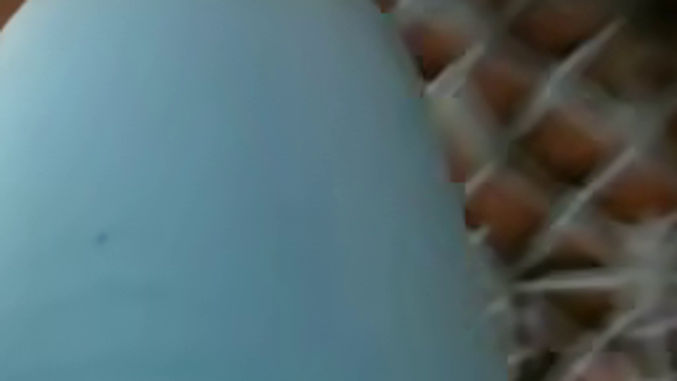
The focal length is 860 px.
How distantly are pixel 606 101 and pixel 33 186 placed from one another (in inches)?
12.22

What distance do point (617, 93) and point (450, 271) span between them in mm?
290

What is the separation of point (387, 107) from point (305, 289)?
3.0cm

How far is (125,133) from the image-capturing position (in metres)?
0.081

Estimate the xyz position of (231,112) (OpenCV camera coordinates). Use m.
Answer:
(-0.011, -0.008, 0.083)

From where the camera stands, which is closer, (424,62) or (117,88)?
(117,88)

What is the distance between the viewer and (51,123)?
0.278 ft

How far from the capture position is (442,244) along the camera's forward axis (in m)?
0.090

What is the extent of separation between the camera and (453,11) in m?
0.392

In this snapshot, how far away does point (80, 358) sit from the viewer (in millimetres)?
65

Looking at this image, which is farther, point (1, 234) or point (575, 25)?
point (575, 25)

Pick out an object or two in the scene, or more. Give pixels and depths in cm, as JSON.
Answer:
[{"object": "light-blue cup", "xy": [199, 284], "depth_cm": 7.0}]

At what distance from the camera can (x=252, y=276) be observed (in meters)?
0.072

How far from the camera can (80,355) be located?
0.215 feet

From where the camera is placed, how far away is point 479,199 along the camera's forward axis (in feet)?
1.184

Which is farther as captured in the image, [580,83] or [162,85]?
[580,83]

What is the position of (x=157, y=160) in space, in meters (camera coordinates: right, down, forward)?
(-0.017, -0.003, 0.079)
